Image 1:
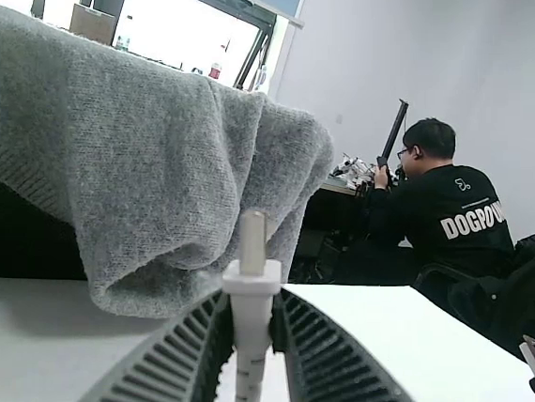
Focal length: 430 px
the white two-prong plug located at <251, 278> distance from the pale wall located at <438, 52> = 289 centimetres.
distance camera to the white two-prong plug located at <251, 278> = 12 centimetres.
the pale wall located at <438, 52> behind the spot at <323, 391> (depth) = 256 centimetres.
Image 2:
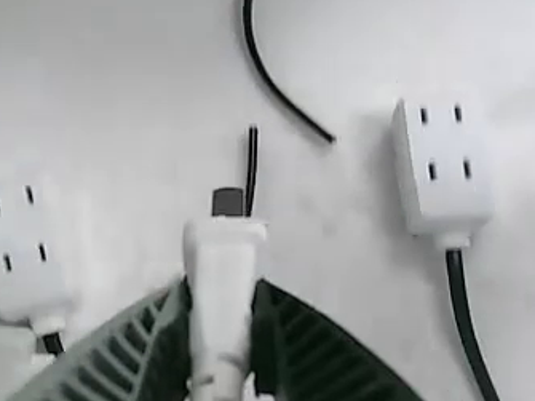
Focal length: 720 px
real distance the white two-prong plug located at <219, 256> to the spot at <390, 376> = 4 centimetres.
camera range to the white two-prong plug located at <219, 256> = 13 centimetres.
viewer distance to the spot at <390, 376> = 10 centimetres.
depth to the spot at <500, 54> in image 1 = 247 centimetres.
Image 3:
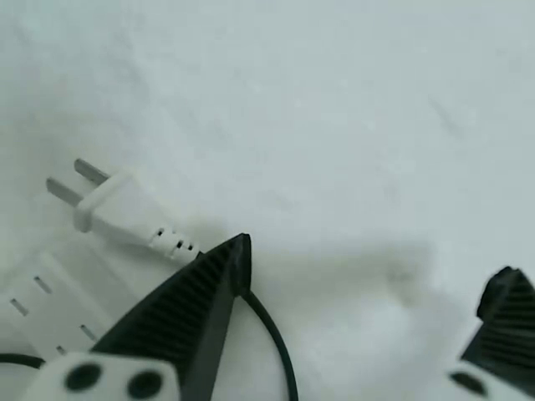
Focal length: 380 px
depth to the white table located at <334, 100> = 13 centimetres.
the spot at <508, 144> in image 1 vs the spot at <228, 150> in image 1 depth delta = 202 centimetres.
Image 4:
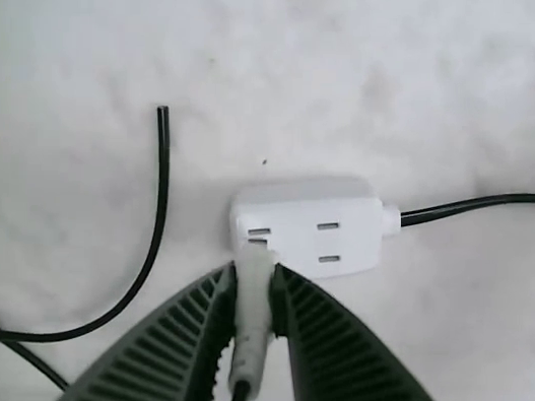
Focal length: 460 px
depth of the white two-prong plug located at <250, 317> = 12 centimetres.
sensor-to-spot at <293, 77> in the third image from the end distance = 26 centimetres.
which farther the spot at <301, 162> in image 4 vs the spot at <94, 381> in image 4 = The spot at <301, 162> in image 4.
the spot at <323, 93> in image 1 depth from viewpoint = 260 centimetres.
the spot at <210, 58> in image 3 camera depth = 13 centimetres.
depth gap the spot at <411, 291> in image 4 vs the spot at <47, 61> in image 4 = 4 centimetres.
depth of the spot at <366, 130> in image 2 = 26 centimetres.
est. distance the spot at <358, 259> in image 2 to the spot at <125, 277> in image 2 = 8 centimetres.
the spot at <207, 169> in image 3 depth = 14 centimetres.
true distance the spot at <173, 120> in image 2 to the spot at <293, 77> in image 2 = 5 centimetres.
